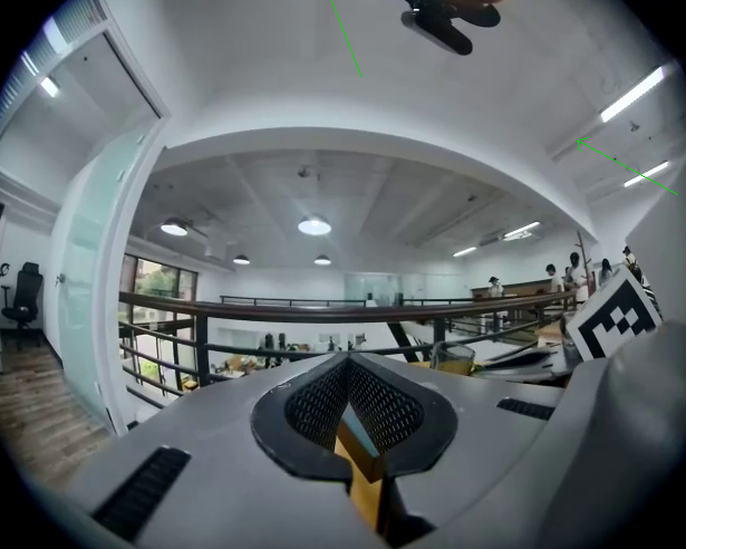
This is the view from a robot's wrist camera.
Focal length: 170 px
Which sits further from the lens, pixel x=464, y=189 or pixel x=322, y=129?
Pixel x=464, y=189
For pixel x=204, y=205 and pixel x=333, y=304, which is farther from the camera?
Pixel x=333, y=304
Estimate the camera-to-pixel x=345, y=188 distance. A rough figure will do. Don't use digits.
Three hundred forty-six centimetres
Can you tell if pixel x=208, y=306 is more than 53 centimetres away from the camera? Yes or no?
Yes
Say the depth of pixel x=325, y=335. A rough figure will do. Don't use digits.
Six hundred sixty-one centimetres
